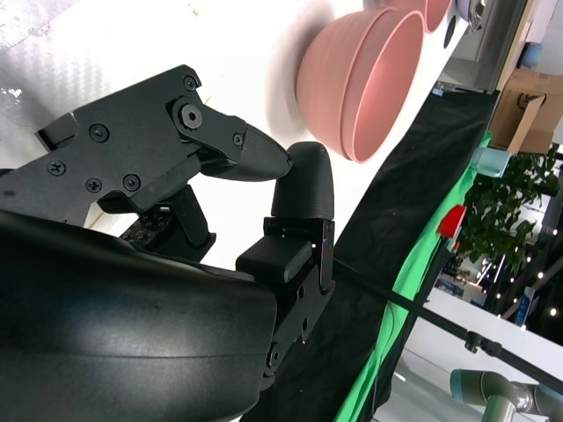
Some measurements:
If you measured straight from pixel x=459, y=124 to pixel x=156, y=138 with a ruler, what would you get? 102.2 centimeters
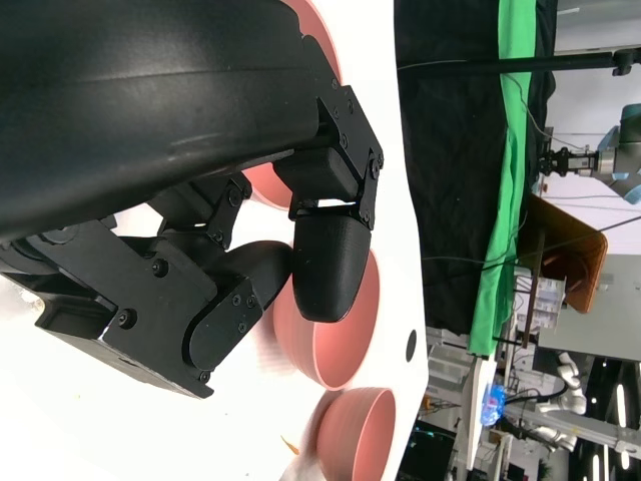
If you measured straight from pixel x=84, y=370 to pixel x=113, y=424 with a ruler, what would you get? 4.0 centimeters
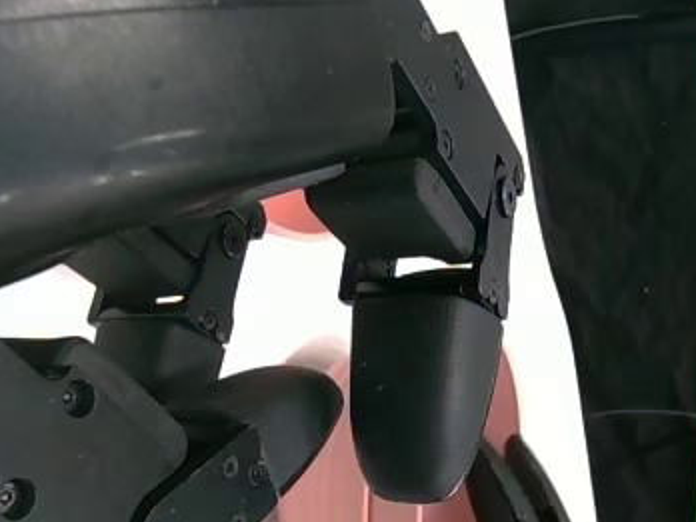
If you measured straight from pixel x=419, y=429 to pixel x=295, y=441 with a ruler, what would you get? 2.0 centimeters
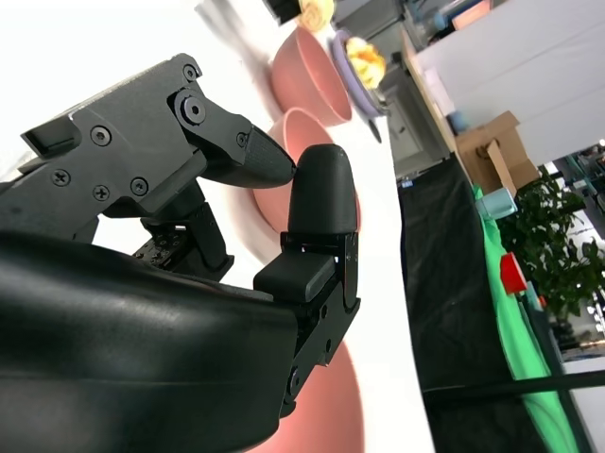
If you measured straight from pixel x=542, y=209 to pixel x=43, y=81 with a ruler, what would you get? 357.8 centimeters
